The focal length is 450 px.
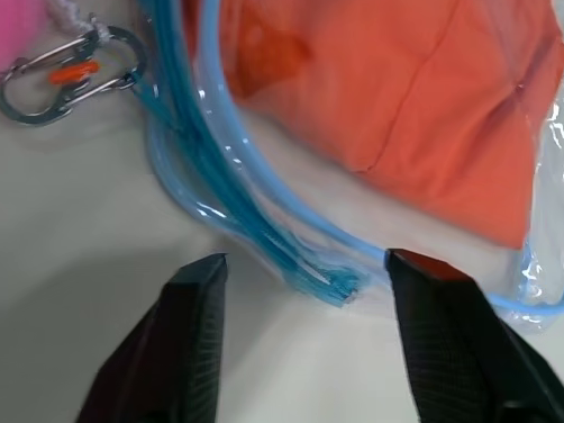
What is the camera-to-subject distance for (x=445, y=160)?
15.9cm

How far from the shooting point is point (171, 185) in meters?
0.121

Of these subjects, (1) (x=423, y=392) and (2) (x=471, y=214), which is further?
(2) (x=471, y=214)

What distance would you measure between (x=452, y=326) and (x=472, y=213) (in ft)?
0.387

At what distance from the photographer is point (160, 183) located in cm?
12.6

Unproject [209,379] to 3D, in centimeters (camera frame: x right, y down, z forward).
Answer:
(-1.3, 2.9, 7.6)

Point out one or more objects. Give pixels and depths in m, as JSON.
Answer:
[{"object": "metal clip", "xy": [65, 71], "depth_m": 0.114}]

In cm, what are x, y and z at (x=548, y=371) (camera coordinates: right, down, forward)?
(4.1, 2.4, 6.5)

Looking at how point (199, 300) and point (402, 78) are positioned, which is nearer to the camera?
point (199, 300)

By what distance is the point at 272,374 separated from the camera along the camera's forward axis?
130mm

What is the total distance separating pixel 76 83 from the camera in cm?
11.6

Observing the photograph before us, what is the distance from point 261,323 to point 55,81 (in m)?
0.085

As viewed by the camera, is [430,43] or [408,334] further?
[430,43]

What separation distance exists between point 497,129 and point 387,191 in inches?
2.28

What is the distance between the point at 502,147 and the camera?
18.0 centimetres

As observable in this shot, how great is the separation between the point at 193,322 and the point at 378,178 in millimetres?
98

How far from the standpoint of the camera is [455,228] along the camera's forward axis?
0.188 m

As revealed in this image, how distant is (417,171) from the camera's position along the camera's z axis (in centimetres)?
15.3
